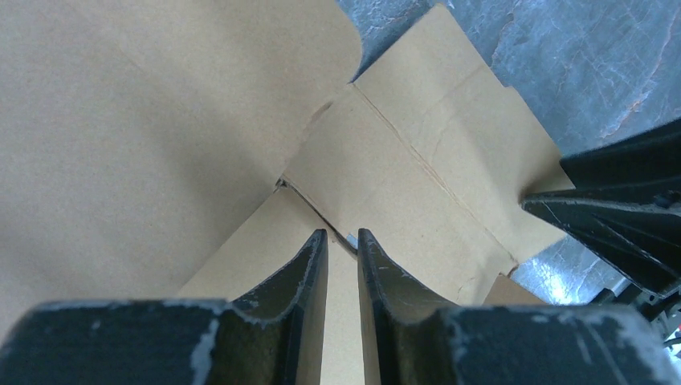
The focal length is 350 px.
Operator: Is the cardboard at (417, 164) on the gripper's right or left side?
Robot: Pretty sure it's right.
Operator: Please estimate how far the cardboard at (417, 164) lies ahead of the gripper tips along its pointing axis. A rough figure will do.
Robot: 0.07 m along the approach axis.
